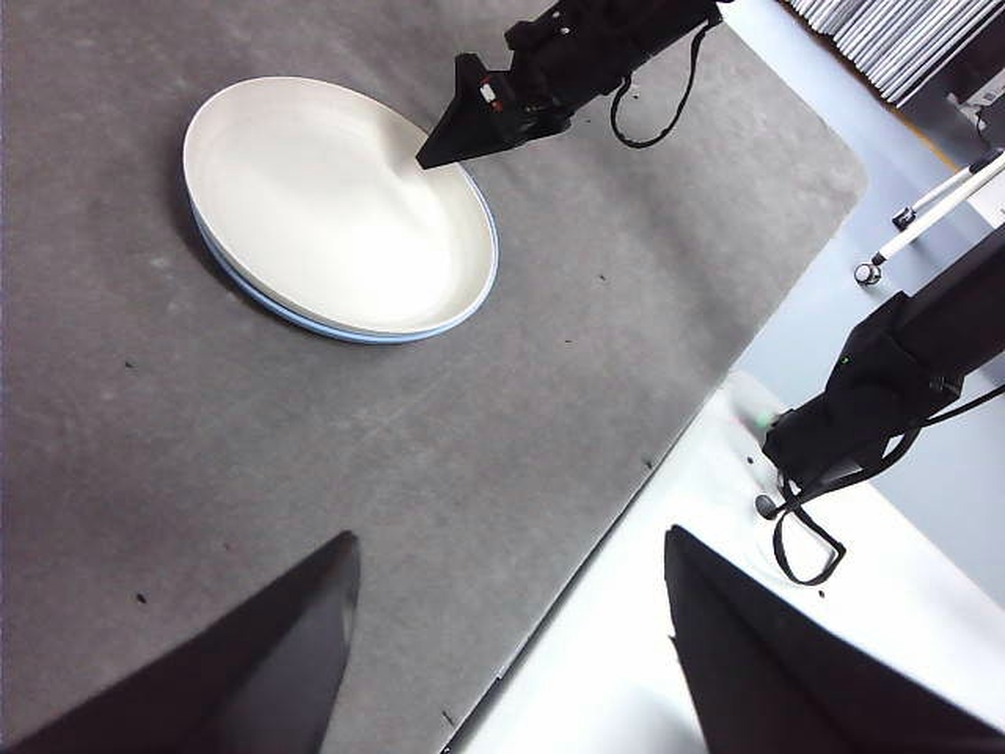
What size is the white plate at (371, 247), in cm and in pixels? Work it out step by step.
Real size ≈ 20.7 cm
Opposite edges: (186, 137), (489, 288)
Size in pixels = √((489 - 186)² + (288 - 137)²) = 339 px
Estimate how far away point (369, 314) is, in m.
0.457
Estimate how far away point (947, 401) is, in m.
0.442
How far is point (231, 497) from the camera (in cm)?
36.9
